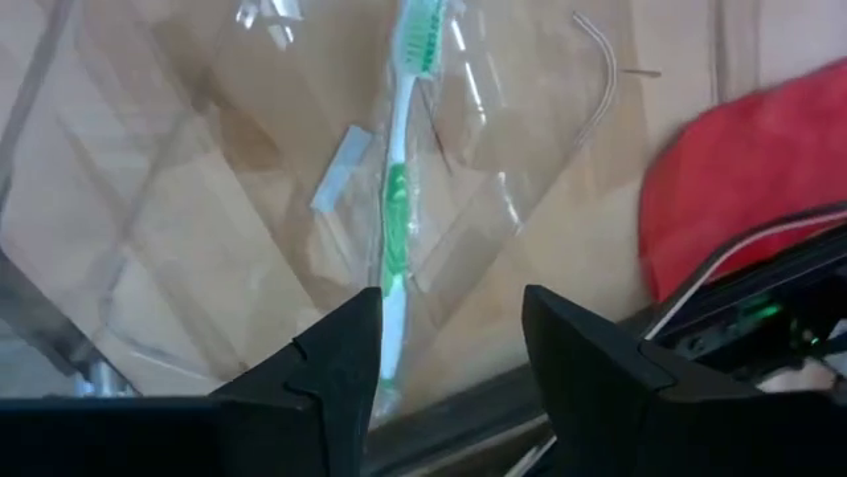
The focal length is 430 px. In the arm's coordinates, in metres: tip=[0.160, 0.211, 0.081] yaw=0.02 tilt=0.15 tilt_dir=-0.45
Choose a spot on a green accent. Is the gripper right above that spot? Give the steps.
Green accent: pixel (395, 210)
Going straight down, the gripper lands at: (418, 193)
Error right in the picture ≈ -0.011 m
Error up in the picture ≈ -0.007 m
Picture right, in the arm's axes = (cos(yaw), sin(yaw)) = (cos(0.02), sin(0.02)) = (1.000, 0.020)
Picture up, in the arm's axes = (-sin(yaw), cos(yaw)) = (-0.020, 1.000)
Move = error right · picture right + error up · picture up = -0.011 · (1.000, 0.020) + (-0.007) · (-0.020, 1.000) = (-0.011, -0.007) m
New position = tip + move = (0.160, 0.211) + (-0.011, -0.007) = (0.149, 0.204) m
Length of the move = √((-0.011)² + (-0.007)²) = 0.013 m
Lined up (within 0.02 m)? 0.013 < 0.02, so yes
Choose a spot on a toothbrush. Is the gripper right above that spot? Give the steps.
Toothbrush: pixel (416, 41)
Going straight down, the gripper lands at: (418, 193)
Error right in the picture ≈ -0.001 m
Error up in the picture ≈ 0.061 m
Picture right, in the arm's axes = (cos(yaw), sin(yaw)) = (cos(0.02), sin(0.02)) = (1.000, 0.020)
Picture up, in the arm's axes = (-sin(yaw), cos(yaw)) = (-0.020, 1.000)
Move = error right · picture right + error up · picture up = -0.001 · (1.000, 0.020) + 0.061 · (-0.020, 1.000) = (-0.002, 0.061) m
New position = tip + move = (0.160, 0.211) + (-0.002, 0.061) = (0.158, 0.272) m
Length of the move = √((-0.002)² + 0.061²) = 0.061 m
Lined up (within 0.02 m)? 0.061 ≥ 0.02, so no
